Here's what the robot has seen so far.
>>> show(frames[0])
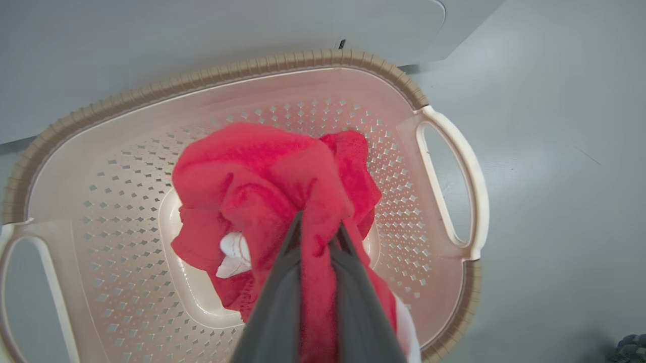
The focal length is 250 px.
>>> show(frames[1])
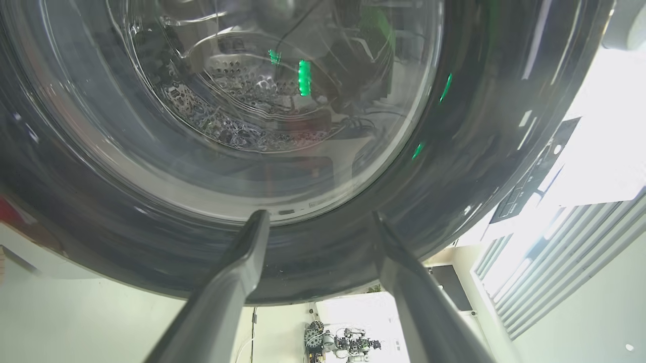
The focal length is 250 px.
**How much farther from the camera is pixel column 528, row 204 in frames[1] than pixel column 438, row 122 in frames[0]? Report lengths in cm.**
18.3cm

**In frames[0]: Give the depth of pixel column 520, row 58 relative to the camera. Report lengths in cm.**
37.5cm

